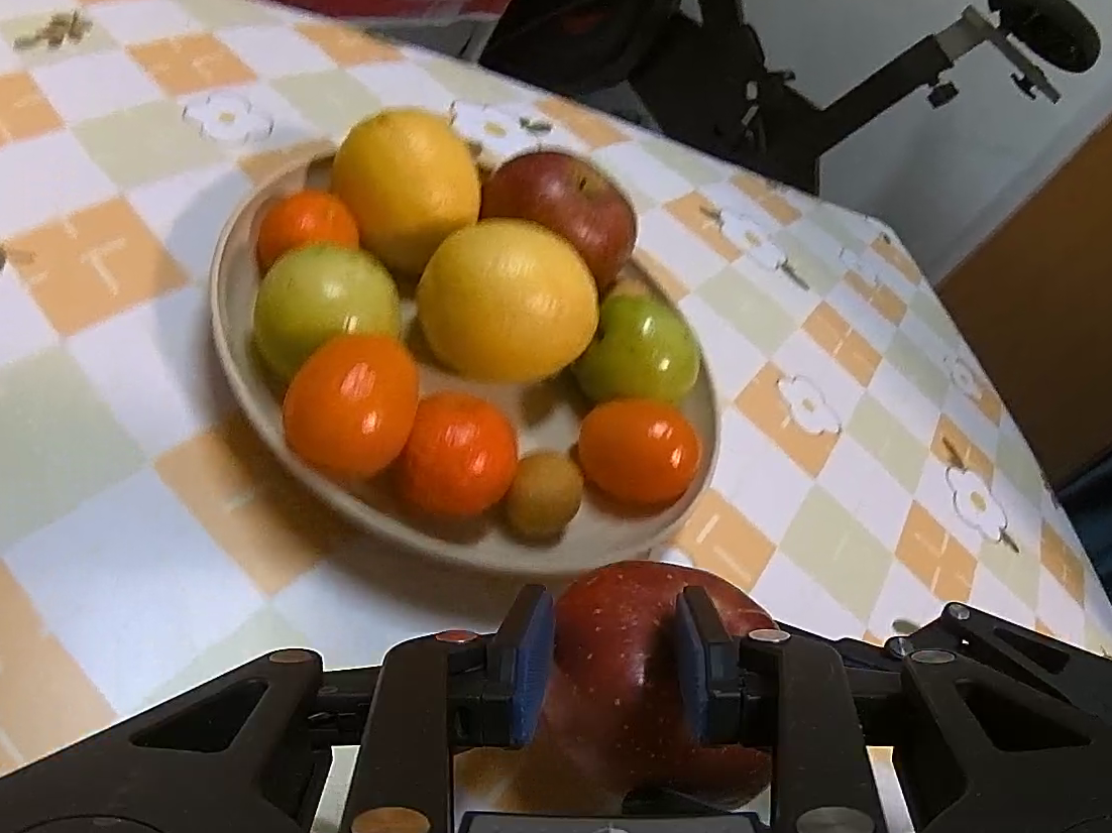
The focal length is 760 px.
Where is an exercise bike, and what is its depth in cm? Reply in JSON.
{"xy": [596, 15], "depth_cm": 123.2}
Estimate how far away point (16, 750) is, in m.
0.13
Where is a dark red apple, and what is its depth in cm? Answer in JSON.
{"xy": [552, 189], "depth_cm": 27.8}
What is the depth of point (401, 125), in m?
0.25
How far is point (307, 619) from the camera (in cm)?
19.2
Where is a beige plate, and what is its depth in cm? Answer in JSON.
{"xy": [546, 411], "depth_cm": 28.0}
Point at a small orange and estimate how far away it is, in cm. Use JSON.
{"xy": [355, 393], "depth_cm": 18.7}
